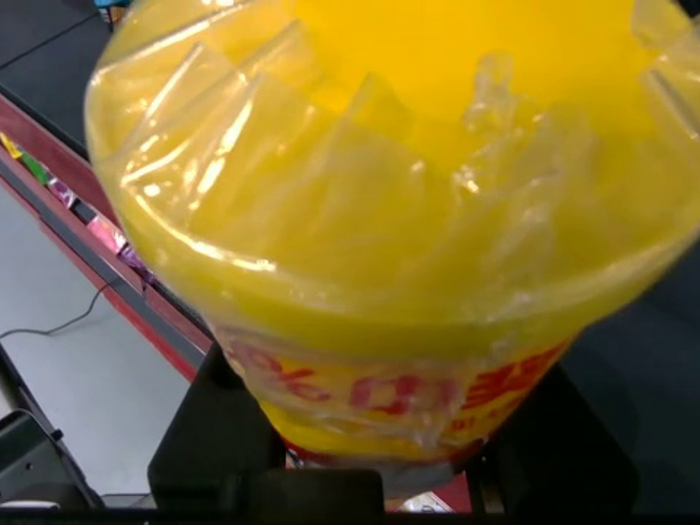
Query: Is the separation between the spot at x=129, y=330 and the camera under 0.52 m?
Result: no
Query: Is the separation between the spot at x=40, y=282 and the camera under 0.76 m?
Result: no
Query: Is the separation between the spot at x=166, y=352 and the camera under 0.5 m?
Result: no
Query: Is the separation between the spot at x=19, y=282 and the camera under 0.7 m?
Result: no
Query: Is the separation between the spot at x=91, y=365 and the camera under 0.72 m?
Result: no
